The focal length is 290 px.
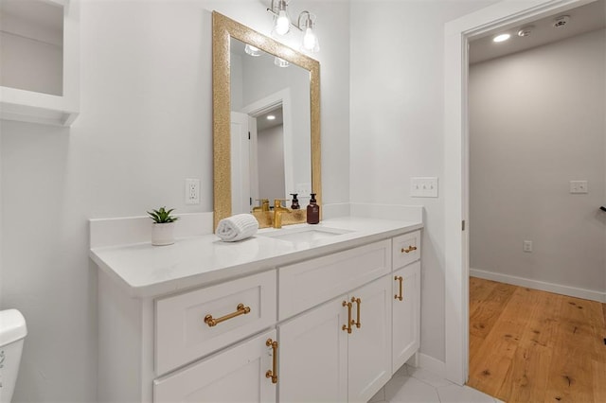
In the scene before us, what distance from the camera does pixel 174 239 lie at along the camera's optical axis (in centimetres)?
124

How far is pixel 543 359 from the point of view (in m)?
1.84

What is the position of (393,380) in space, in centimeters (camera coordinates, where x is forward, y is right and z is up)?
(166, 51, -101)

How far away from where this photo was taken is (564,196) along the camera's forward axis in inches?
114

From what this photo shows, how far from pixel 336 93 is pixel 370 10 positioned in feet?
1.95

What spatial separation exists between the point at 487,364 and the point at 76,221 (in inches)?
89.5

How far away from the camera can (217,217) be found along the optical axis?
4.55 ft

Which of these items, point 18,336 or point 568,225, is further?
point 568,225

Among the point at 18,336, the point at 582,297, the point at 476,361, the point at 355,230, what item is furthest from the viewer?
the point at 582,297

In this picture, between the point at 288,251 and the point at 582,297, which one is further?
the point at 582,297

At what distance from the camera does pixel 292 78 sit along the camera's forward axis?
177 centimetres

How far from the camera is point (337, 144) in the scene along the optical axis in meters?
2.08

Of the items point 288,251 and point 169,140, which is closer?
point 288,251

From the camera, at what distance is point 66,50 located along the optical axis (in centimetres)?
91

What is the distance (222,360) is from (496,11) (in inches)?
78.0

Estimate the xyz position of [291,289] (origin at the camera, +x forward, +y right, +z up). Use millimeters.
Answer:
(996, -40, -296)

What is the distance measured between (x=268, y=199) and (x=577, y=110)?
123 inches

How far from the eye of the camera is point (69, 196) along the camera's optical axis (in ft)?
3.40

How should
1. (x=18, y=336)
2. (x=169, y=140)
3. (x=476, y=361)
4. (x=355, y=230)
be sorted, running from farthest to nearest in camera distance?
1. (x=476, y=361)
2. (x=355, y=230)
3. (x=169, y=140)
4. (x=18, y=336)

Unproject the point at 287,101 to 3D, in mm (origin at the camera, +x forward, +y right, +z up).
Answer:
(1755, -93, 596)

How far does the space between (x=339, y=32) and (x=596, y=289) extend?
10.7 ft

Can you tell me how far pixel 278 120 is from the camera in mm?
1711

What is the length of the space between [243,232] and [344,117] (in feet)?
4.26
